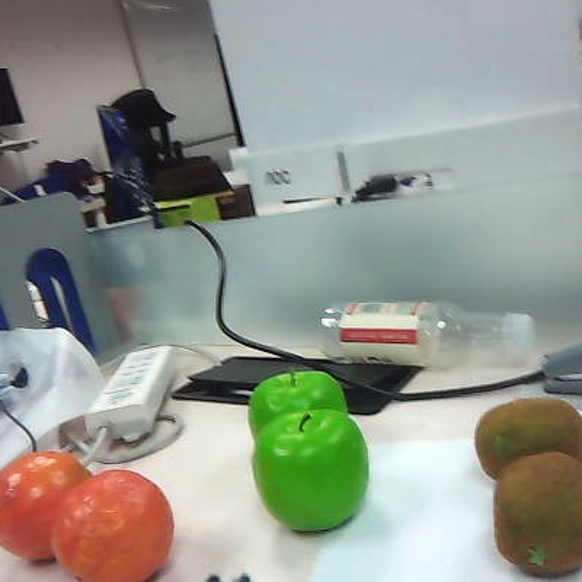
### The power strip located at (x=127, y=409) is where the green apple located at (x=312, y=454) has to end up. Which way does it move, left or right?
Left.

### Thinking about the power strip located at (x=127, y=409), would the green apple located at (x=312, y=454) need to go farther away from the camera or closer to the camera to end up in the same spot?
Farther.

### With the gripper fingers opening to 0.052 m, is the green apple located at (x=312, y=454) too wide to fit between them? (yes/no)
Yes.

